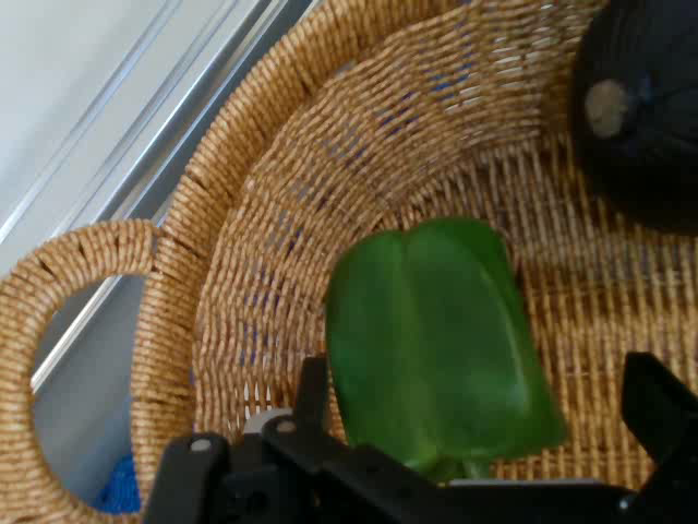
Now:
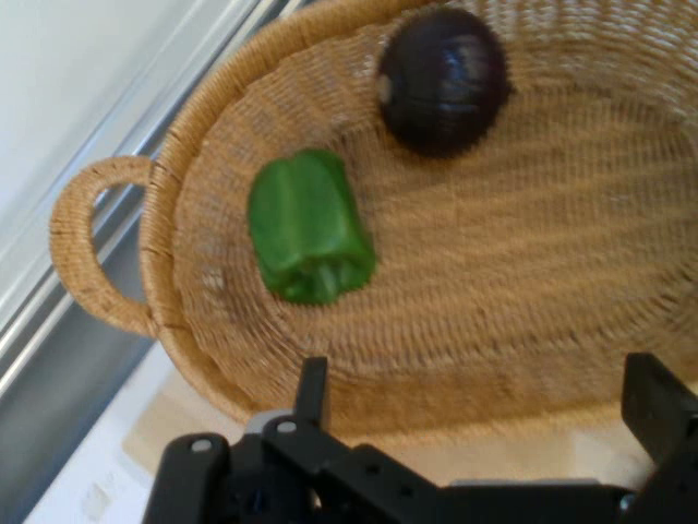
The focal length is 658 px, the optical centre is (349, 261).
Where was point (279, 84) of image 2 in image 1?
[380, 78]
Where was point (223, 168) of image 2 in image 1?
[278, 219]
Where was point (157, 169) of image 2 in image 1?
[164, 243]
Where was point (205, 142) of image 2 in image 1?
[249, 183]
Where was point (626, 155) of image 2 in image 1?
out of view
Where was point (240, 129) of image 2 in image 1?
[308, 154]
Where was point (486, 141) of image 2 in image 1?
out of view
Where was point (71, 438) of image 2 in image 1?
out of view
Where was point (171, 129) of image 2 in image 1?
[189, 168]
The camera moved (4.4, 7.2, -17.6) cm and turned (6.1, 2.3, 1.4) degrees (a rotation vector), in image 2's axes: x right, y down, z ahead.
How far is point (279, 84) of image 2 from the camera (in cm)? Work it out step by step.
Match in image 1: (380, 78)
Lens distortion: small
Corrected for the turn = (380, 78) rotated by (-6.1, -2.3, -1.4) degrees = (350, 151)
Disparity in x = 350 - 279 = 71 px
Pixels from centre = 350 - 349 = 1 px
Depth = (focal length * move right - pixels from centre * move ahead) / disparity = (658 * 4.4 - 1 * (-17.6)) / 71 = (2895.2 - (-17.6)) / 71 = 2912.8 / 71 = 41.0 cm
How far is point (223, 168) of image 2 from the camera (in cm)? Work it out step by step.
Match in image 1: (278, 219)
Lens distortion: small
Corrected for the turn = (278, 219) rotated by (-6.1, -2.3, -1.4) degrees = (251, 291)
Disparity in y = 291 - 168 = 123 px
Pixels from centre = 291 - 261 = 30 px
Depth = (focal length * move down - pixels from centre * move ahead) / disparity = (658 * 7.2 - 30 * (-17.6)) / 123 = (4737.6 - (-528)) / 123 = 5265.6 / 123 = 42.8 cm
